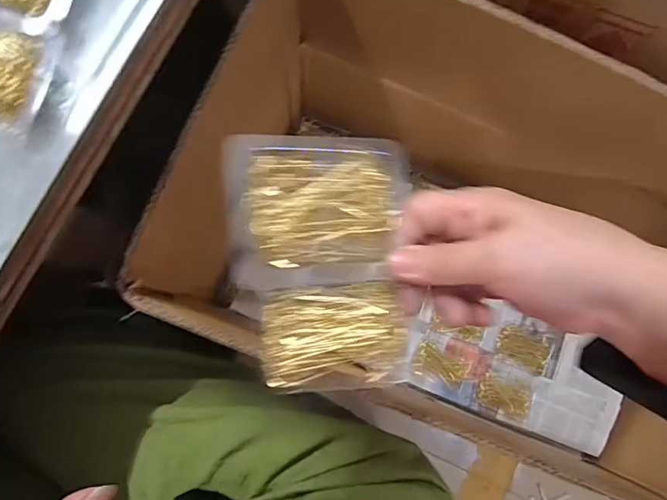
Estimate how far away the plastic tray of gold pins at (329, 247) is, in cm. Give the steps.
Edge pixels: (317, 136), (317, 390)
Physical span ≈ 13.2 cm
Span in the image = 390 - 136 = 254 px
Focal length ≈ 460 px
Depth = focal length × physical span / span in the image = 460 × 13.2 / 254 = 23.9 cm
